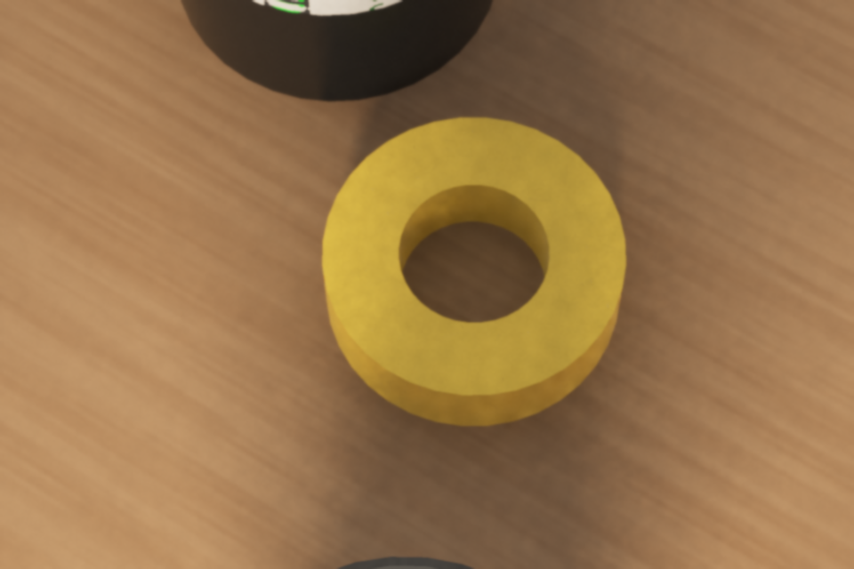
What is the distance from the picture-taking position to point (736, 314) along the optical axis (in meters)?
0.52

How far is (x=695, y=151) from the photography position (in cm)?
53.2

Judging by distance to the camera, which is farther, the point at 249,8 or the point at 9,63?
the point at 9,63

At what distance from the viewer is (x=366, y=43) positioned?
0.51 metres

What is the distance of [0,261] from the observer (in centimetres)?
52.2

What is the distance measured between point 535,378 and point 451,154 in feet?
0.18

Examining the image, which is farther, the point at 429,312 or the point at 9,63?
the point at 9,63

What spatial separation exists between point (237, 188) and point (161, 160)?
19 mm

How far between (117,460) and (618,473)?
106mm

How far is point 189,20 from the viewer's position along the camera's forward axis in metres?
0.54

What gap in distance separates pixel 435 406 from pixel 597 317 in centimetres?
3.9

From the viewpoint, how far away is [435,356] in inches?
19.40

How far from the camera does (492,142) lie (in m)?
0.51

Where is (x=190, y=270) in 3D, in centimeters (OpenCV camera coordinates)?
(-5.2, -0.3, 52.1)

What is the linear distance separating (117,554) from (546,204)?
117mm

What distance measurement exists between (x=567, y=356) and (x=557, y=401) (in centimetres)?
1.9

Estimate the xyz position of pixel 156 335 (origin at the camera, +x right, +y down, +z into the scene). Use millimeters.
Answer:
(-59, 11, 515)

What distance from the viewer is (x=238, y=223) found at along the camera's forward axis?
1.725ft

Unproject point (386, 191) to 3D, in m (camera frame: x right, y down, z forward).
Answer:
(-0.009, -0.020, 0.508)

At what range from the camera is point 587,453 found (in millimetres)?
504
